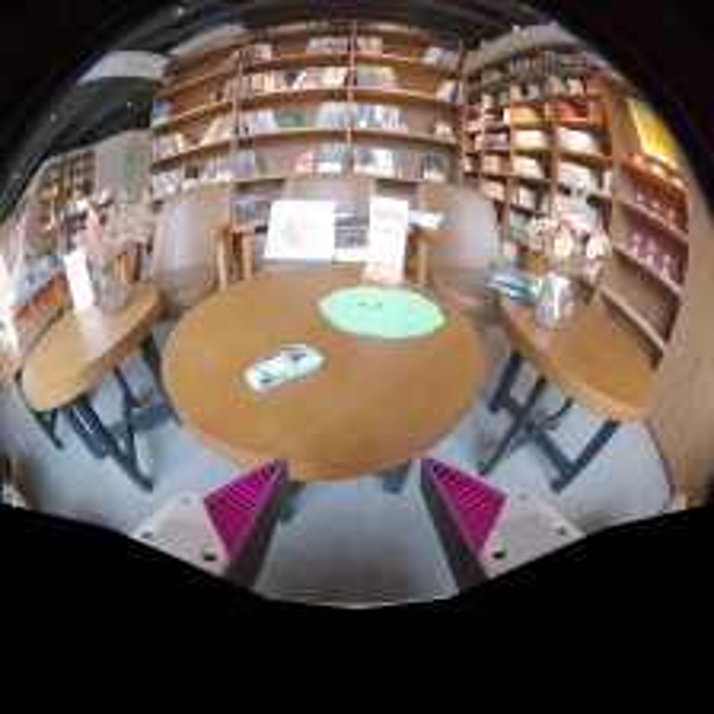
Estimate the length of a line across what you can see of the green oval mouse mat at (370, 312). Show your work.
Actual size ≈ 24.8 cm
Opposite edges: (323, 312), (441, 312)
Apparent size = 441 − 323 = 118 px
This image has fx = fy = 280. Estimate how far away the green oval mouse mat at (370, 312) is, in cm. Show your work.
Distance from the camera = focal length × actual size ÷ apparent size = 280 × 24.8 ÷ 118 = 58.8 cm
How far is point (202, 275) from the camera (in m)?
1.008
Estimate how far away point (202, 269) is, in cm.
108.1
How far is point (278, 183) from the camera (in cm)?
194.6
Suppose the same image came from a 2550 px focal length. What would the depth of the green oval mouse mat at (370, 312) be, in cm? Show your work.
Distance from the camera = focal length × actual size ÷ apparent size = 2550 × 24.8 ÷ 118 = 535.9 cm
